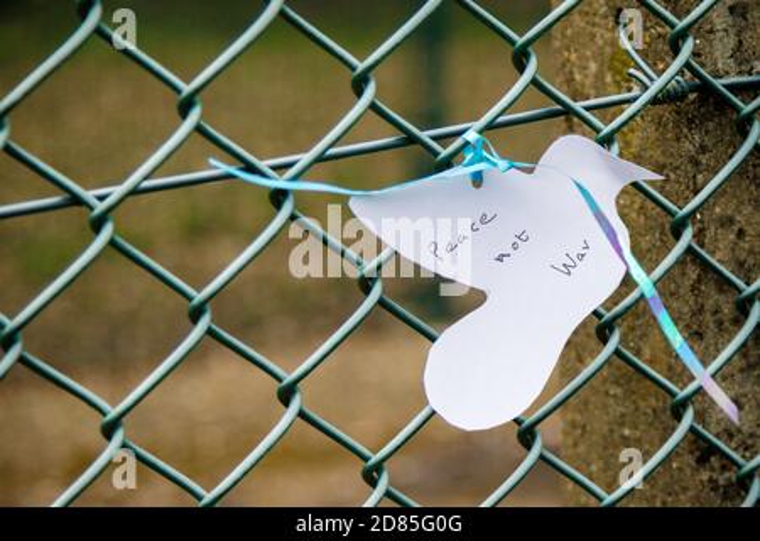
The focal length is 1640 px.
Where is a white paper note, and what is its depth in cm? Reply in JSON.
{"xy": [509, 267], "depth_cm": 61.6}
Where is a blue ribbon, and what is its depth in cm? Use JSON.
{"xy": [483, 163], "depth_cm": 59.8}
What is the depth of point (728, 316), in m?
0.694
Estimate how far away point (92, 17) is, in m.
0.543
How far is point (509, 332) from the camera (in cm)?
62.1
